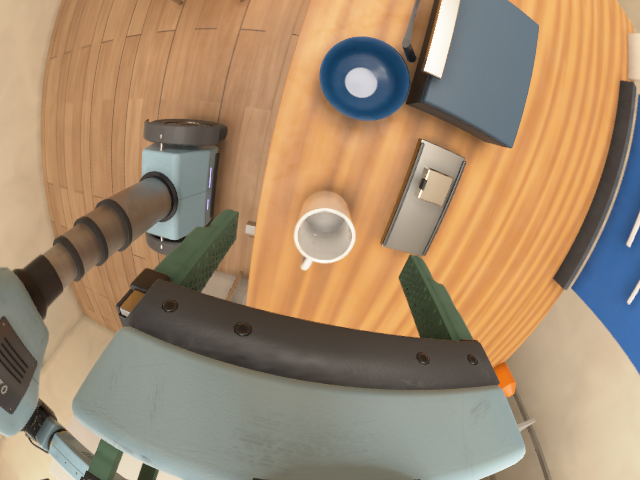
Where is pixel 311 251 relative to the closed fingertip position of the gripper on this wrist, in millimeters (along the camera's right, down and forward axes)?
(-14, 11, 176)

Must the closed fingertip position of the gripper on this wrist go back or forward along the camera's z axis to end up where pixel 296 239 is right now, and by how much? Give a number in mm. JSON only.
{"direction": "forward", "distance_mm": 152}

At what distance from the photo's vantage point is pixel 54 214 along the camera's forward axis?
1191 millimetres

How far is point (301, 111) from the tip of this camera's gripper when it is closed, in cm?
24.1

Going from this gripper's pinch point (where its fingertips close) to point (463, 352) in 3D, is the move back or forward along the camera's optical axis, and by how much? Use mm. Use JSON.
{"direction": "back", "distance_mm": 88}

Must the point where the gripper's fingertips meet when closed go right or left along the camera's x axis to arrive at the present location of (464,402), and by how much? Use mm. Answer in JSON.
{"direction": "right", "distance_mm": 36}

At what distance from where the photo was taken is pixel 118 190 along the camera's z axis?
1.116 meters

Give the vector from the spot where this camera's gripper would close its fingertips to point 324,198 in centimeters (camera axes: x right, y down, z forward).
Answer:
(0.4, -5.9, 16.9)

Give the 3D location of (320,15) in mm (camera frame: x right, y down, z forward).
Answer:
(1, -310, 238)

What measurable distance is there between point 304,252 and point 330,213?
8.9cm

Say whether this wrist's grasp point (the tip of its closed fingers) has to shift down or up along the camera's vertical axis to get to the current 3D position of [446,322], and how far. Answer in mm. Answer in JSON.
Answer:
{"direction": "down", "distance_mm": 34}

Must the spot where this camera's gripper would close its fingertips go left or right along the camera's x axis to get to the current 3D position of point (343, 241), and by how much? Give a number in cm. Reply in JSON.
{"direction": "right", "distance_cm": 3.0}

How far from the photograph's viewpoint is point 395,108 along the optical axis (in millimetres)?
257

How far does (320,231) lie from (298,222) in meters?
0.097

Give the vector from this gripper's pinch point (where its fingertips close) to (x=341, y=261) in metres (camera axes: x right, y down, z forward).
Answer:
(0.035, 0.033, 0.267)

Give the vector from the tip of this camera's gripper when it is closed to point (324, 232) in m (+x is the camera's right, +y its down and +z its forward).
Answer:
(0.005, -0.016, 0.235)

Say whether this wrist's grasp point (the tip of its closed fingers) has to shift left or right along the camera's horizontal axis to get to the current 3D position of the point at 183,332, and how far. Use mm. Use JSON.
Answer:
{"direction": "left", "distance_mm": 35}

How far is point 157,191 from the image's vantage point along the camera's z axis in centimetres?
67.1

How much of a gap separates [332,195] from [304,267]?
108 mm

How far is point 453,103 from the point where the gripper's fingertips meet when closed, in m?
0.240
